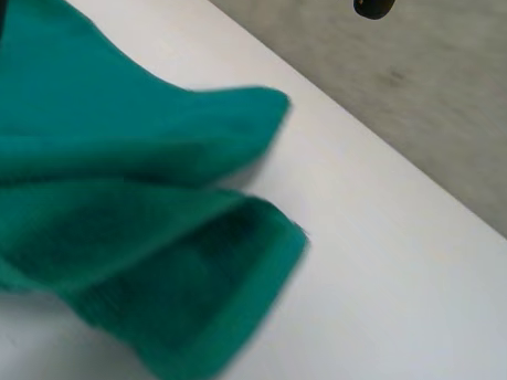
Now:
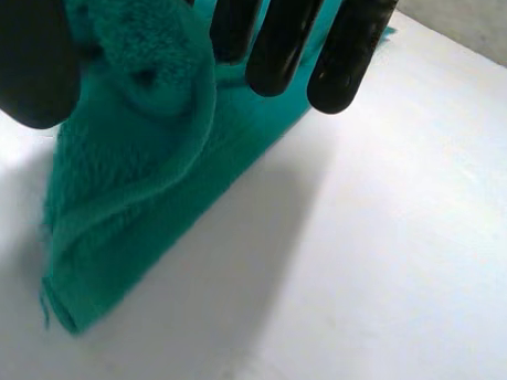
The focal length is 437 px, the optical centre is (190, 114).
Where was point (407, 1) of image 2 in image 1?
[421, 155]
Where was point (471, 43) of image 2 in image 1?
[480, 211]
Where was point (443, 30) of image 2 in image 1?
[454, 191]
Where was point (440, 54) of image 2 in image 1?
[441, 225]
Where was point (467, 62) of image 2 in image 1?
[470, 237]
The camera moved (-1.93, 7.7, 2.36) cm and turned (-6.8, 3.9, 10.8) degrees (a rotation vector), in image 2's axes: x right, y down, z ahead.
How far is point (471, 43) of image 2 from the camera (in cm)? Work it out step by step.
Match in image 1: (480, 211)
Lens distortion: small
Without the rotation = (480, 211) rotated by (6.8, -3.9, -10.8) degrees = (443, 105)
Disparity in y = 105 - 43 = 62 px
Pixels from centre = 105 - 114 = -9 px
Depth = (focal length × move down - pixels from centre × move ahead) / disparity = (437 × 7.7 - (-9) × 2.36) / 62 = (3364.9 - (-21.24)) / 62 = 3386.14 / 62 = 54.6 cm
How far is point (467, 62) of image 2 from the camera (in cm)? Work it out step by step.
Match in image 1: (470, 237)
Lens distortion: small
Without the rotation = (470, 237) rotated by (6.8, -3.9, -10.8) degrees = (437, 131)
Disparity in y = 131 - 62 = 69 px
Pixels from centre = 131 - 114 = 17 px
Depth = (focal length × move down - pixels from centre × move ahead) / disparity = (437 × 7.7 - 17 × 2.36) / 69 = (3364.9 - 40.12) / 69 = 3324.78 / 69 = 48.2 cm
